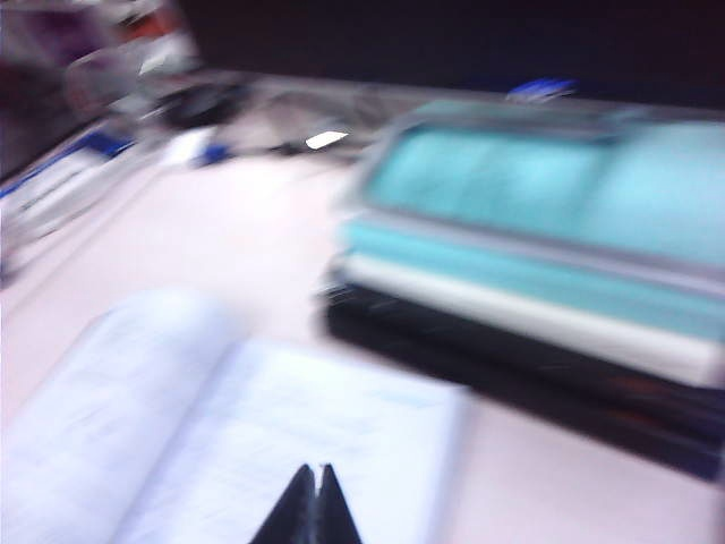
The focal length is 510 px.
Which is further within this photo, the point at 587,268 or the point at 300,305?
the point at 300,305

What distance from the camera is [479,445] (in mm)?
348

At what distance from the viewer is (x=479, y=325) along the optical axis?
35.8 centimetres

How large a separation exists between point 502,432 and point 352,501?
110 millimetres

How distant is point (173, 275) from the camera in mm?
519

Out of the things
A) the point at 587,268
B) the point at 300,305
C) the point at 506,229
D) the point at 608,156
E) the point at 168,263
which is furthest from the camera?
the point at 168,263

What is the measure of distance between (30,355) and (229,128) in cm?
36.7

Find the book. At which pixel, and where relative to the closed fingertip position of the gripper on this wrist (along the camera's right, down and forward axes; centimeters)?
(284,442), offset (-5.0, 8.3, 26.4)

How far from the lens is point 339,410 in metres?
0.37

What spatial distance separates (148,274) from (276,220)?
141mm

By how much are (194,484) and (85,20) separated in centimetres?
60.5

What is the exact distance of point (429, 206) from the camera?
37.8 cm

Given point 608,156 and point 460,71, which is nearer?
point 460,71

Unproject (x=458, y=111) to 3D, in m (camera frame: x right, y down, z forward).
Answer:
(0.078, -0.139, 0.451)

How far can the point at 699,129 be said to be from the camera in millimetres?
383

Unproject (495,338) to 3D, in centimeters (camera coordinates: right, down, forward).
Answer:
(8.6, 4.6, 35.1)

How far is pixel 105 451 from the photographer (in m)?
0.33

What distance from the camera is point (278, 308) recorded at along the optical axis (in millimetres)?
465
